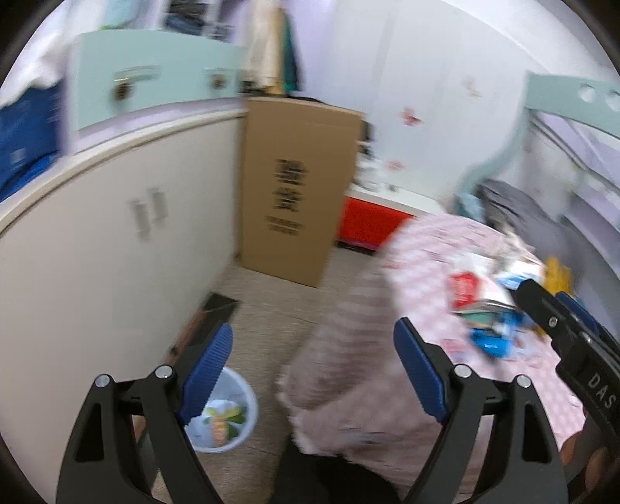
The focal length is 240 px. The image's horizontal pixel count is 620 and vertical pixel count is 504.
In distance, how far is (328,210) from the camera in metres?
0.934

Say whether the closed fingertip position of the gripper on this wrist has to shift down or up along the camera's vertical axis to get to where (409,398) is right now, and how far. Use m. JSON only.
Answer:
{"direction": "down", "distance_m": 0.080}

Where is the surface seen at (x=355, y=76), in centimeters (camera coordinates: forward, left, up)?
(109.9, -25.6, 108.4)

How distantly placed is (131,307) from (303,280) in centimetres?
81.0

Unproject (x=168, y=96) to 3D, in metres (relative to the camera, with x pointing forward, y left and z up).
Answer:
(0.470, 0.411, 0.466)

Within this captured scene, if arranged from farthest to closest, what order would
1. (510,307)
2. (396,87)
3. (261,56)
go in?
(396,87), (261,56), (510,307)

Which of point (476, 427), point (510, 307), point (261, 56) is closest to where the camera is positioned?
point (476, 427)

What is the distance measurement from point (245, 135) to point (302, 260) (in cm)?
60.1

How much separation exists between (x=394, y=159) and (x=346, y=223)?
545 millimetres

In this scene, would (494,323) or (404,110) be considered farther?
(404,110)

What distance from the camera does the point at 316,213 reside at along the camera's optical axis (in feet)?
3.112

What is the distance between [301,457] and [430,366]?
493mm

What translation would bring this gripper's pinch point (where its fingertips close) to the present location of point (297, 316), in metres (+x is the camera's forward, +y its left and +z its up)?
(0.899, 0.065, -0.216)

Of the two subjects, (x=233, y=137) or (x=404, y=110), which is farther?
(x=404, y=110)

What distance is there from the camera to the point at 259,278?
1162 millimetres

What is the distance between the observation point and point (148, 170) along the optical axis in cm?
43.5

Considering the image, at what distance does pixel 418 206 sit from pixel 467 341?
4.104ft

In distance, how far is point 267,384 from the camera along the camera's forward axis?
2.503 ft

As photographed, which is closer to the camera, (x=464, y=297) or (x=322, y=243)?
(x=464, y=297)

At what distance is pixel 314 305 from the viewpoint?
1.098 m

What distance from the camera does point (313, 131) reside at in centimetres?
74.5

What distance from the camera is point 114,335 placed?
0.420m

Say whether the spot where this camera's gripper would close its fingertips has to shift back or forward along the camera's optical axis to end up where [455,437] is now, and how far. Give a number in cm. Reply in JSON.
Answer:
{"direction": "back", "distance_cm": 8.9}

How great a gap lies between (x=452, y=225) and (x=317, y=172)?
56.9cm

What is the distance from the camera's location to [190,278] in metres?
0.781

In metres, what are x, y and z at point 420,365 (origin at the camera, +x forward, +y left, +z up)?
(0.080, -0.042, -0.042)

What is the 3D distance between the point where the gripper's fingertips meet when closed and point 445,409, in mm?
87
